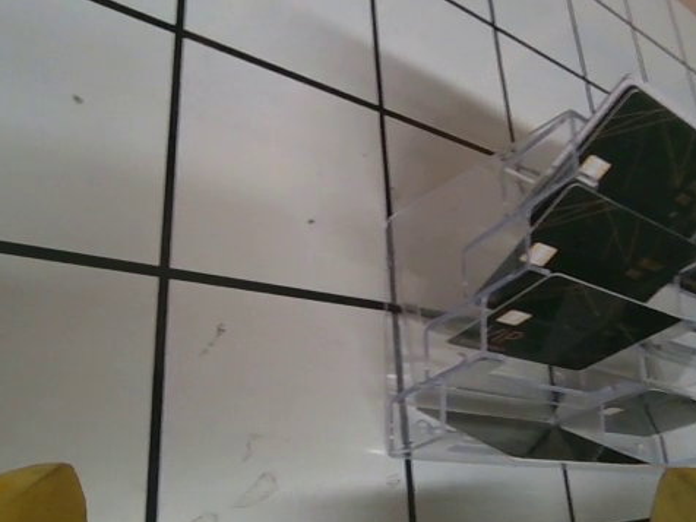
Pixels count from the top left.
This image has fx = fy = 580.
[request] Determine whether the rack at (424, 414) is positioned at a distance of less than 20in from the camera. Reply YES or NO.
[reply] YES.
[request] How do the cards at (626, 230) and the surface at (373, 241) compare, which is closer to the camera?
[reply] The cards at (626, 230).
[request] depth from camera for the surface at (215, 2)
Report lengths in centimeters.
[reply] 24.5cm.
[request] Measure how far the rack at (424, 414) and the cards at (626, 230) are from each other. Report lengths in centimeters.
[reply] 10.6cm.
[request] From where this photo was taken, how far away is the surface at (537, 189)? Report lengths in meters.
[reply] 0.194m.
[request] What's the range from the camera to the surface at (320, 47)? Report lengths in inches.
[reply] 10.7in.
